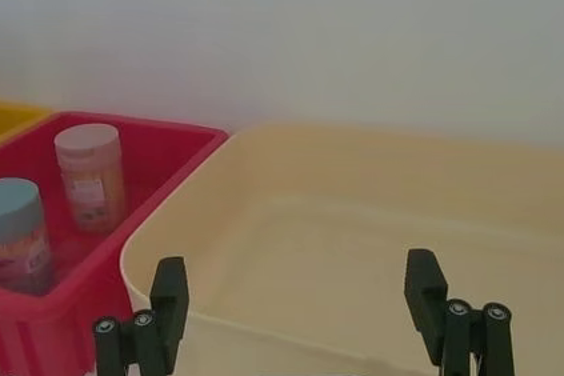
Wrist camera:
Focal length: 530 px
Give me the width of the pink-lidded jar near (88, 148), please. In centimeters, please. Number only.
4.3

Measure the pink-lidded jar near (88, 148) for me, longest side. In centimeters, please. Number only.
8.8

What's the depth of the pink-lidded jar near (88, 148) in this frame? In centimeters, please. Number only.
39.8

